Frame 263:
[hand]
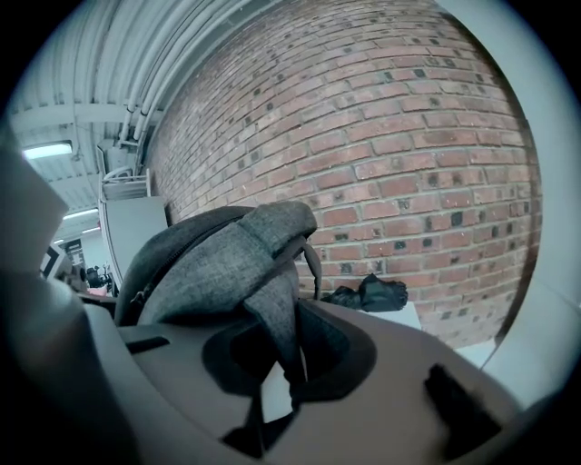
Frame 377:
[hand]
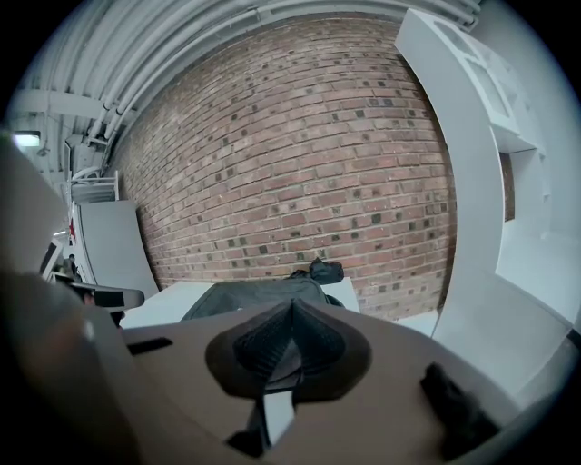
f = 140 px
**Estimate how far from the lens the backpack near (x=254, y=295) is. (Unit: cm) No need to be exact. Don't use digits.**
Thirty-eight centimetres.

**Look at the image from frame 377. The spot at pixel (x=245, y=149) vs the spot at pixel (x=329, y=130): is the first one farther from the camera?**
Yes.

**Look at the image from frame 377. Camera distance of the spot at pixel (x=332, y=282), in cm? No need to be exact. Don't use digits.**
Fifty-four centimetres.

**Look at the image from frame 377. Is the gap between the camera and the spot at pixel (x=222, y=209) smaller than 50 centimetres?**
No.

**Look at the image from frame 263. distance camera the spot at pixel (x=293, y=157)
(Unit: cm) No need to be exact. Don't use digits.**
Forty-three centimetres.

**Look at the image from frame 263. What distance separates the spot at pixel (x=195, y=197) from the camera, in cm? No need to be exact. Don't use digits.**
Seventy-five centimetres.

